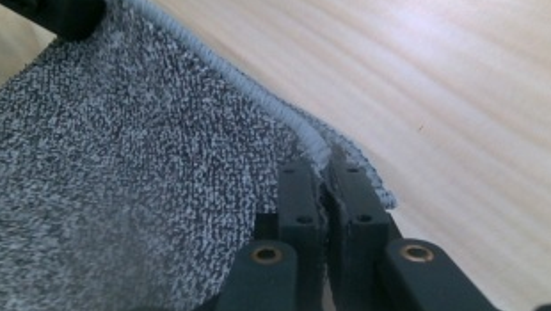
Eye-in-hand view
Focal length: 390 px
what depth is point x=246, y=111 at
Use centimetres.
12.6
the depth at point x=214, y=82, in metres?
0.138
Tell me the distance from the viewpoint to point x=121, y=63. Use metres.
0.151
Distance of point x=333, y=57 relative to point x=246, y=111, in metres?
0.061
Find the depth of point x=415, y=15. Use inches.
6.9
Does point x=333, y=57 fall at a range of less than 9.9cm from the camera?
no
